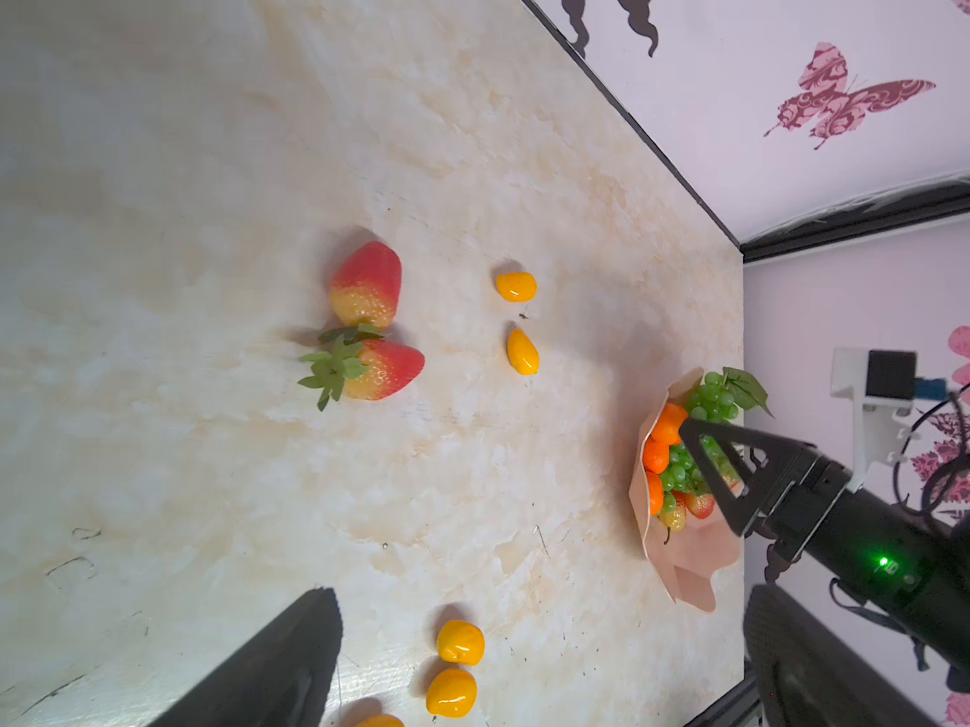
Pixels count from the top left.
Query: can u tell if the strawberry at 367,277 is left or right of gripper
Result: Left.
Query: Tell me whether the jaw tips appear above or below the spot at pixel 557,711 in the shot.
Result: Above.
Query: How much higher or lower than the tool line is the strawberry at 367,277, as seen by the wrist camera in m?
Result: Up 0.018 metres.
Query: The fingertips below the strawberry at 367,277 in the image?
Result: Yes.
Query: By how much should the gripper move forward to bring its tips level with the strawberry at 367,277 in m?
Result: Around 0.191 metres.
